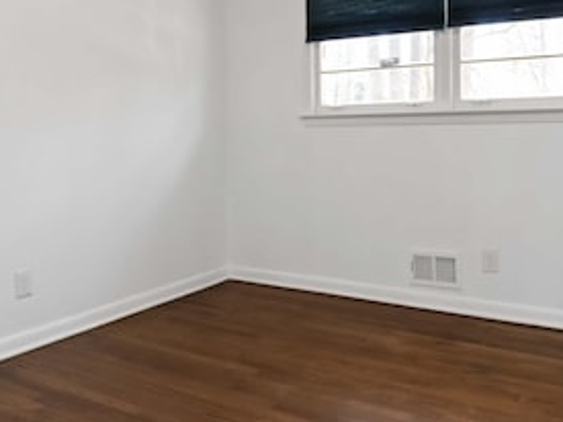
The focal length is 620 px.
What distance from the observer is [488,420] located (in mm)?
2297

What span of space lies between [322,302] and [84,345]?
1428 millimetres

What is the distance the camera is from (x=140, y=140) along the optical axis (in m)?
3.67

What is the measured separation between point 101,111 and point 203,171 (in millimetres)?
971

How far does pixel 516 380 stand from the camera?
2651mm

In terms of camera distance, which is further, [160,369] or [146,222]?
[146,222]

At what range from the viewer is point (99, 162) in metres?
3.41

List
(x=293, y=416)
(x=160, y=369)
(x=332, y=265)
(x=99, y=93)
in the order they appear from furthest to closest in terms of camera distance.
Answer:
1. (x=332, y=265)
2. (x=99, y=93)
3. (x=160, y=369)
4. (x=293, y=416)

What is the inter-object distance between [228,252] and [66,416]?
217cm

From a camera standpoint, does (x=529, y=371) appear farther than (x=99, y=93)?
No

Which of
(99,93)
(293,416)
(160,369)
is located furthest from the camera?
(99,93)

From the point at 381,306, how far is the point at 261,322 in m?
0.76

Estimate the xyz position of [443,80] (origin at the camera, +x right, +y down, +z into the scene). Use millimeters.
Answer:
(926, -753, 3490)

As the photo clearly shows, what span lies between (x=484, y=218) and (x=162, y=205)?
1.92m

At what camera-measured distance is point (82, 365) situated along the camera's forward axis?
9.45 ft

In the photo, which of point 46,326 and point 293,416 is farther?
point 46,326

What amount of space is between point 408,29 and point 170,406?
2.41 meters

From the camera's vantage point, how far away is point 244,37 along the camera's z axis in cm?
418

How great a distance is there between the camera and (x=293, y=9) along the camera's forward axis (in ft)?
12.9

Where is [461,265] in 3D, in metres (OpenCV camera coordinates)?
(1.01, 0.29, 3.53)

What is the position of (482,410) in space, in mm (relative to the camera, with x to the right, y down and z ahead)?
(741, 729, 2378)

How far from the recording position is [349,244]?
3924 millimetres

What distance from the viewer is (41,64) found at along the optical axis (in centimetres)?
305
